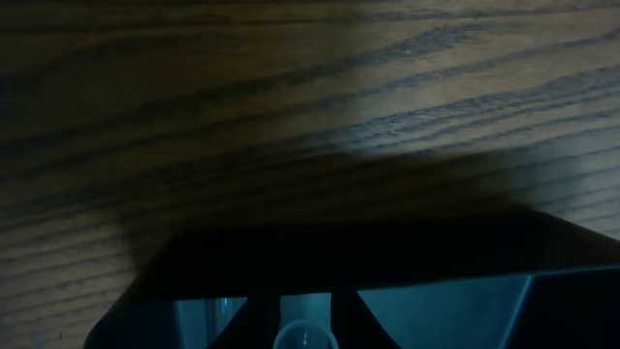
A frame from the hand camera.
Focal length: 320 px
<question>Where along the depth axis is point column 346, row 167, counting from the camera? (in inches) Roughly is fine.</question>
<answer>about 5 inches</answer>
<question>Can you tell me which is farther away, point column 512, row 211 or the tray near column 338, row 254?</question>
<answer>point column 512, row 211</answer>
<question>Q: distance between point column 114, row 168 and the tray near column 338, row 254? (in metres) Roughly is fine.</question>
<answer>about 0.08 metres</answer>
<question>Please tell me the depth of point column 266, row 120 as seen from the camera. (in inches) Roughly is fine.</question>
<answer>about 4 inches</answer>
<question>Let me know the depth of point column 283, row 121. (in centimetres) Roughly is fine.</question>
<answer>about 11 centimetres</answer>
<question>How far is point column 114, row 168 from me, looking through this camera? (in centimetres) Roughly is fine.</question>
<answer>about 10 centimetres</answer>
